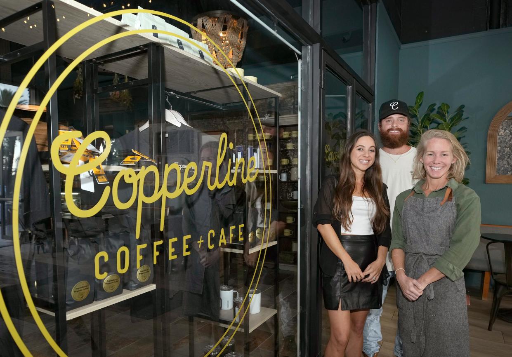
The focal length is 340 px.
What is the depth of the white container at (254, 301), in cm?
187.3
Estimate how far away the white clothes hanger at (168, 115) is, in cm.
124.7
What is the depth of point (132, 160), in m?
1.079
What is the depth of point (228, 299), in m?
1.662
